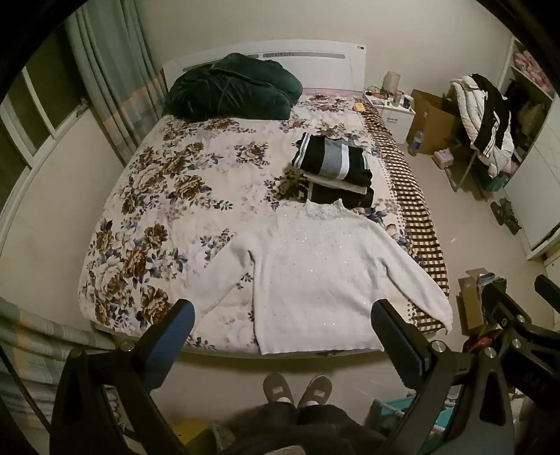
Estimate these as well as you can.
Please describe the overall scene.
The photo shows a bedroom viewed from above, with a white long-sleeved garment spread out on a bed that has a floral cover. Striped folded fabric and a dark bundle also lie on the bed, while a bedside table, boxes and a clothes-draped chair stand to the right. Black mechanical parts frame the lower part of the view, and a person's feet in slippers are visible at the bottom.

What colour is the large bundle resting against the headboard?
Dark green.

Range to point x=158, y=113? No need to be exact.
Somewhere near 140 cm.

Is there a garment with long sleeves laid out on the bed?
Yes, a garment with long sleeves is spread out on the bed.

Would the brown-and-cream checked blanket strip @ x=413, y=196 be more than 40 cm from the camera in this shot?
Yes.

